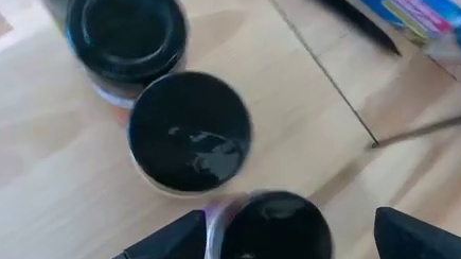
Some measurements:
- How much should the hand move in the plane at right angles to the fingers to point right at the black lid seen at x=127, y=27? Reply in plain English.
- Move the gripper 5.8 cm left and 6.0 cm up.
- Along the viewing direction, how far away is the black lid seen at x=127, y=27? Reply in plain English.
- The black lid seen at x=127, y=27 sits about 12.8 cm away.
